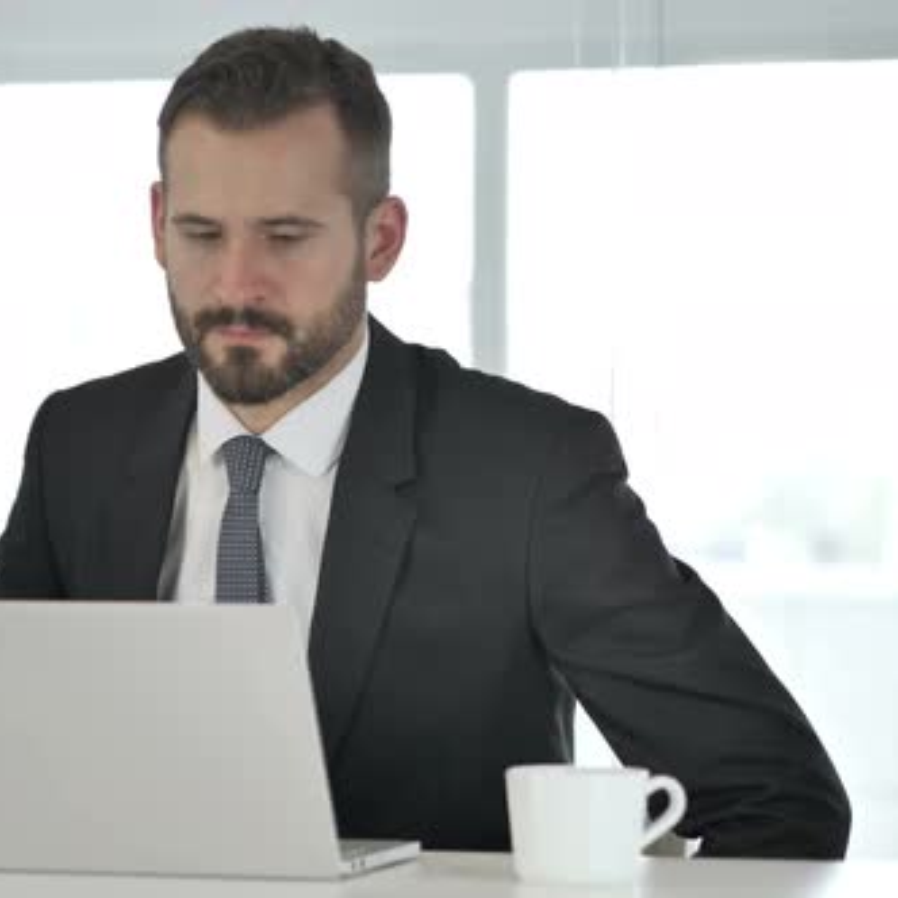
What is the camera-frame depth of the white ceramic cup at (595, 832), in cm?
322.9
